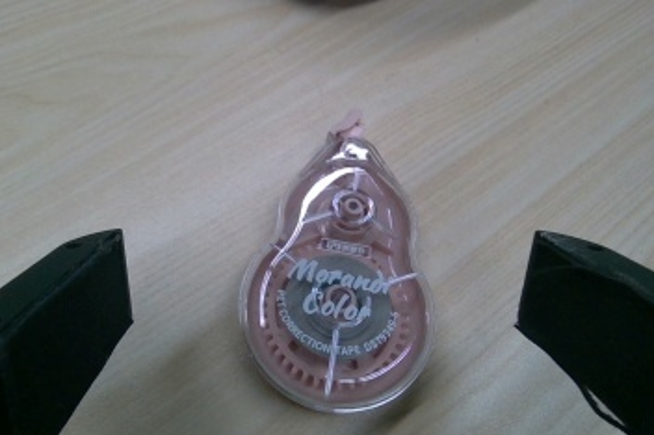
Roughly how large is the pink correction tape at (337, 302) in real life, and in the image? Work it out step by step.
Physical span: about 7.0 cm
Opposite edges: (303, 173), (360, 409)
Apparent span = sqrt((360 - 303)^2 + (409 - 173)^2) = 243 px
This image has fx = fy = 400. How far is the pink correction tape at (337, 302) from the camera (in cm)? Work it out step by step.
Depth = focal length * physical span / apparent span = 400 * 7.0 / 243 = 11.5 cm
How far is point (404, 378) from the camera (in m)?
0.104
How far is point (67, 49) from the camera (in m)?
0.164
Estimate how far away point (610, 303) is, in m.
0.069
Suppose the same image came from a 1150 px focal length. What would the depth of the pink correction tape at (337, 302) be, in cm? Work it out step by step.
Depth = focal length * physical span / apparent span = 1150 * 7.0 / 243 = 33.1 cm
